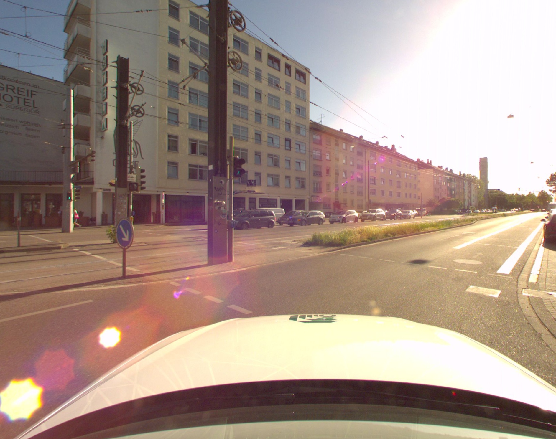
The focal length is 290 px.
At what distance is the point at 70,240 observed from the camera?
580 inches

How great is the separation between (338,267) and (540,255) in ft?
24.1

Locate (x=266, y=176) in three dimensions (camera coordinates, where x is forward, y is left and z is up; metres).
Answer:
(39.86, 1.38, 5.95)

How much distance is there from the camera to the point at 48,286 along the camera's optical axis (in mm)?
5855

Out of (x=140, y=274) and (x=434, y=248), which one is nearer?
(x=140, y=274)

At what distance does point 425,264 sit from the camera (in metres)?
7.32

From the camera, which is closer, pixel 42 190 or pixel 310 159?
pixel 42 190

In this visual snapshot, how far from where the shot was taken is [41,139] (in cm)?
3386

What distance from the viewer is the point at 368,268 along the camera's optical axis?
695cm

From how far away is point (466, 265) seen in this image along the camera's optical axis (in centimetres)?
721

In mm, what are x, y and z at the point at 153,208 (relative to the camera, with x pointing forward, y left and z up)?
(32406, 13116, 1267)

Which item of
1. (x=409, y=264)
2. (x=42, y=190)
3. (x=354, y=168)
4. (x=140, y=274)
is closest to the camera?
(x=140, y=274)

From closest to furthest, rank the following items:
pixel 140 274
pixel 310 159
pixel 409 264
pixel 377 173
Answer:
pixel 140 274 < pixel 409 264 < pixel 310 159 < pixel 377 173

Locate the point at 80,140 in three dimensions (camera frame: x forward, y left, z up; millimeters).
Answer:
(31375, 19947, 8022)

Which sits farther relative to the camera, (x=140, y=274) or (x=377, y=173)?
(x=377, y=173)

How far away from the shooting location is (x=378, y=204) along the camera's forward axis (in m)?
62.7

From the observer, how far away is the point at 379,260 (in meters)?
7.95

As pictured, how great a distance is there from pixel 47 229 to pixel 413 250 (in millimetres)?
25980

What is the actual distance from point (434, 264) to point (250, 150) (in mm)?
33144

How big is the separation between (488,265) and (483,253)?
242cm

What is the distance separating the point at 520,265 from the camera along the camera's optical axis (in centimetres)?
711

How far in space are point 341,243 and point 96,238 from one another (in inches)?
508

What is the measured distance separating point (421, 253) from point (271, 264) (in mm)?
5042
